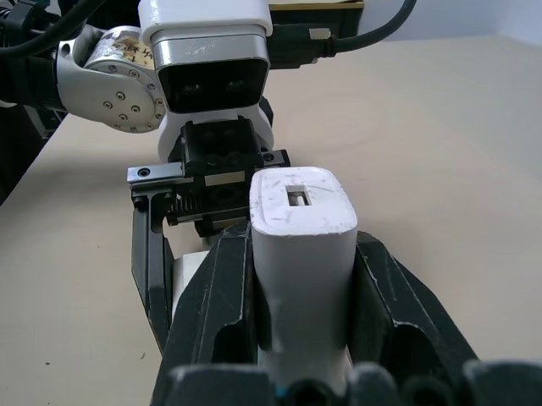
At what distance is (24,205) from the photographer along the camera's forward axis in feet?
0.883

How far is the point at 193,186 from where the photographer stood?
5.98 inches

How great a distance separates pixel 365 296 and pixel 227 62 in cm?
8.8

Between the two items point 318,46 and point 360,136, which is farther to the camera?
point 360,136

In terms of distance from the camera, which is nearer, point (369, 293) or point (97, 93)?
point (369, 293)

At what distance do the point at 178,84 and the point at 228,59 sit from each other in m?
0.022

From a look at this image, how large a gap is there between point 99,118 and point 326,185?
20.8 cm

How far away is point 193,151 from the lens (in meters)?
0.147

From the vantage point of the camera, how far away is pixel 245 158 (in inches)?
5.90

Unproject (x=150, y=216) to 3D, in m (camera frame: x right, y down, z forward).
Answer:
(-0.047, 0.005, 0.136)

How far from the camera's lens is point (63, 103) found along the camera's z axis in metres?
0.223

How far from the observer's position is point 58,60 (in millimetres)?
207

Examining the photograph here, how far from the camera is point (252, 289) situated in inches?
2.61

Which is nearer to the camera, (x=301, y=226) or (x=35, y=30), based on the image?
(x=301, y=226)

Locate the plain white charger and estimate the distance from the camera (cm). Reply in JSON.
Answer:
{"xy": [300, 211], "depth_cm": 7.0}

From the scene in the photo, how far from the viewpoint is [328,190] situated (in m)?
0.077

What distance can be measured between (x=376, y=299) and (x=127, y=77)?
0.205 meters

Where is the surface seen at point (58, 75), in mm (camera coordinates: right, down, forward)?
(-133, -81, 211)
